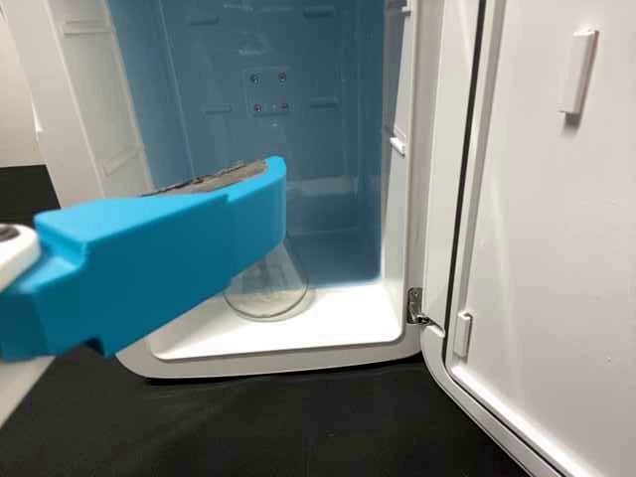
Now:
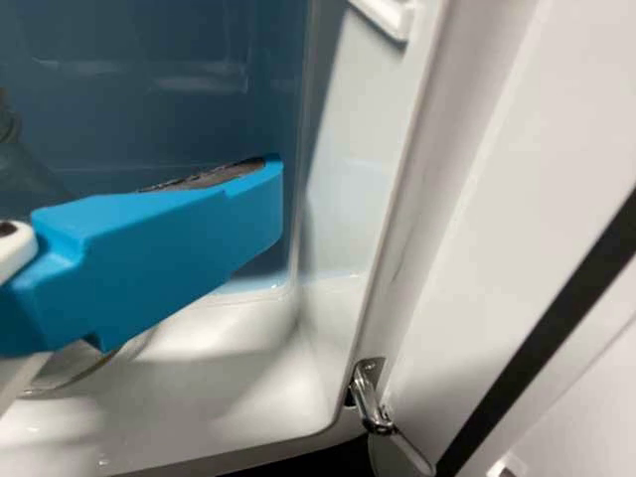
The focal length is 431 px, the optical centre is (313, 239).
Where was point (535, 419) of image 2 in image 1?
[466, 279]
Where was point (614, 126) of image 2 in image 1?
[453, 170]
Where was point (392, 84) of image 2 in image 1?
[403, 167]
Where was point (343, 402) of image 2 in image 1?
[406, 319]
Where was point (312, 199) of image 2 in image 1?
[387, 224]
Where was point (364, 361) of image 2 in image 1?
[411, 290]
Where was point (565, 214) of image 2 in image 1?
[451, 196]
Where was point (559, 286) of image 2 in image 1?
[455, 220]
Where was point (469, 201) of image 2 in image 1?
[431, 201]
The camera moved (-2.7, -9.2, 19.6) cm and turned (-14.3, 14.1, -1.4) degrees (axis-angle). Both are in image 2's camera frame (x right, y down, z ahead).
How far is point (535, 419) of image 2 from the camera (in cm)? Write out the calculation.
In image 1: (466, 279)
Lens distortion: small
Corrected for the turn = (466, 279) rotated by (14.3, -14.1, 1.4) degrees = (355, 173)
Parallax in y = 173 - 419 = -246 px
Pixels from centre = 173 - 239 = -66 px
Depth = (focal length * move down - pixels from centre * move ahead) / parallax = (431 * (-9.2) - (-66) * 19.6) / (-246) = (-3965.2 - (-1293.6)) / (-246) = -2671.6 / (-246) = 10.9 cm
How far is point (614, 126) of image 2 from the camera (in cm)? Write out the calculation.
In image 1: (453, 170)
Lens distortion: small
Corrected for the turn = (453, 170) rotated by (14.3, -14.1, 1.4) degrees = (351, 61)
Parallax in x = 351 - 614 = -263 px
Pixels from centre = 351 - 313 = 38 px
Depth = (focal length * move right - pixels from centre * move ahead) / parallax = (431 * (-2.7) - 38 * 19.6) / (-263) = (-1163.7 - 744.8) / (-263) = -1908.5 / (-263) = 7.3 cm
